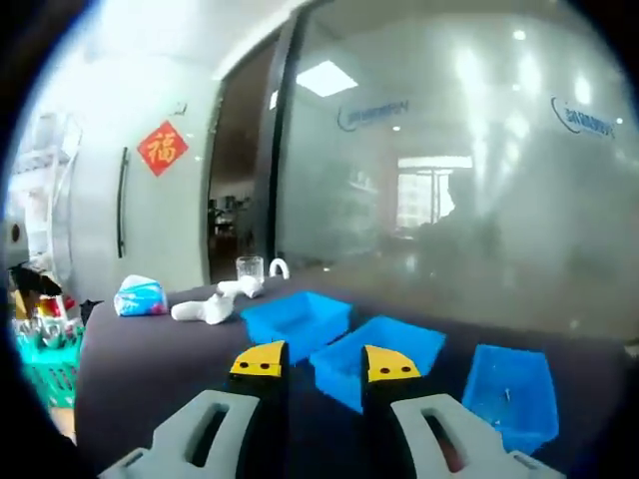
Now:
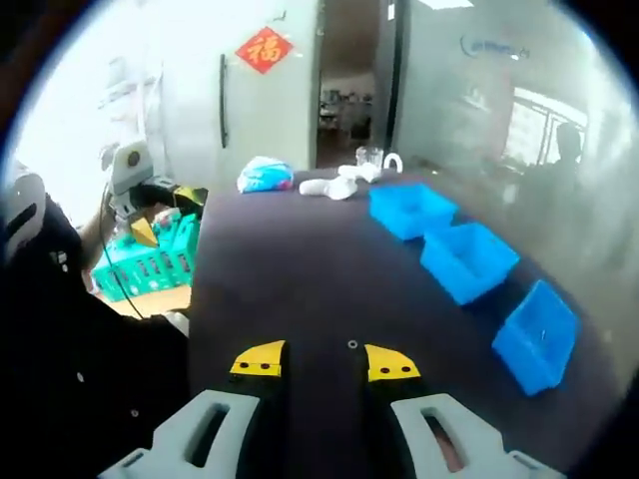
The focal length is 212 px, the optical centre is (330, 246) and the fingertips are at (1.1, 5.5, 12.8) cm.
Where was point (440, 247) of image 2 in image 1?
[335, 369]
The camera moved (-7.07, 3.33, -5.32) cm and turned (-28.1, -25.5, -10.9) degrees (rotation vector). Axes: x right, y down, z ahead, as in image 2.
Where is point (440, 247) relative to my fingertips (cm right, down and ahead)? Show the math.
Match in image 1: (335, 369)
Lens distortion: too large to triangulate
Estimated depth ≈ 27.2 cm
Right of the camera ≈ 15.7 cm
Down from the camera ≈ 0.2 cm
Offset = (right, down, depth) − fingertips = (15.7, 0.2, 27.2) − (1.1, 5.5, 12.8) = (14.6, -5.3, 14.4) cm
If I closed now, would that point be between the fingertips? no
